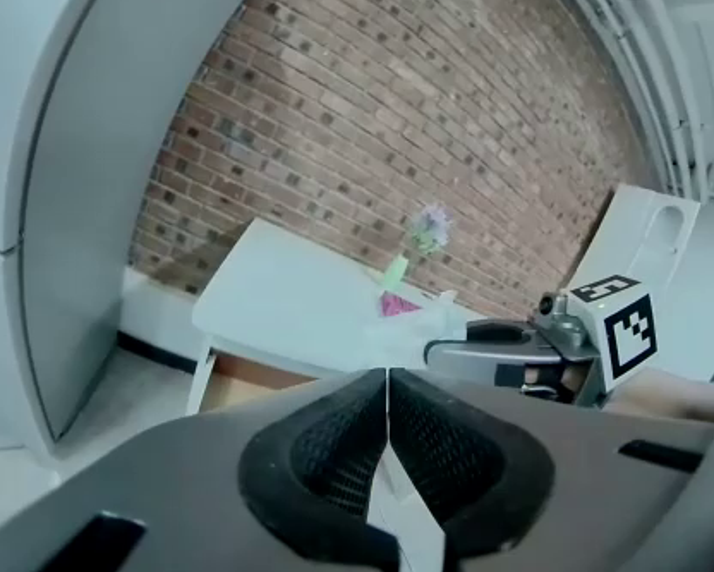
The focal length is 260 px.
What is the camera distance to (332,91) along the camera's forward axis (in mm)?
785

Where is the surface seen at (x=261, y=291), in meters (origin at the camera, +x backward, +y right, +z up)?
(-0.556, -0.206, -0.014)

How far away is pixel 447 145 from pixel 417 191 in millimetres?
247

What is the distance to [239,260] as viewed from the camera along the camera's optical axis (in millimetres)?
605

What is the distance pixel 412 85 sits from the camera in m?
0.82

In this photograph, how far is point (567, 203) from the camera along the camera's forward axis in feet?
4.12

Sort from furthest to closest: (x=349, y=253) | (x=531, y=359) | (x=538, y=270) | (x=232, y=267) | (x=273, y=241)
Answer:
(x=538, y=270), (x=349, y=253), (x=273, y=241), (x=232, y=267), (x=531, y=359)

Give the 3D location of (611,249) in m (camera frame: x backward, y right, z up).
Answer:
(-1.209, 1.652, 0.172)

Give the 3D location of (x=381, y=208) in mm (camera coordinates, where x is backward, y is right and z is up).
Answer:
(-1040, 102, 323)

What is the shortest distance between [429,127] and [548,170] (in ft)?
2.65

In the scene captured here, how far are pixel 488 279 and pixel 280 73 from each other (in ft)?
4.64

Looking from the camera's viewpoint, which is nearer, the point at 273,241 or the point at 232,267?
the point at 232,267

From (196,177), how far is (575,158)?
1990 millimetres

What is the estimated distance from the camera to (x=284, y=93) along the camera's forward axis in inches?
29.90

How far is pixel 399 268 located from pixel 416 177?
1.349 feet

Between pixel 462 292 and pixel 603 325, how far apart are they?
1284 millimetres

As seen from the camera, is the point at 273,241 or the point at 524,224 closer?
the point at 273,241

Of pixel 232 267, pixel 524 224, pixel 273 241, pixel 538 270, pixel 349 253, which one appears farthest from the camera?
pixel 538 270

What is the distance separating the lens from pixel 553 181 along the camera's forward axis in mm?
1159

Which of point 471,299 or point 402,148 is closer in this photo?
point 402,148

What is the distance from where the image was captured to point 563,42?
2.489ft

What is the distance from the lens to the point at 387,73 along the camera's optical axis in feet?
2.56

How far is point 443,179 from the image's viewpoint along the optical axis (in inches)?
40.66
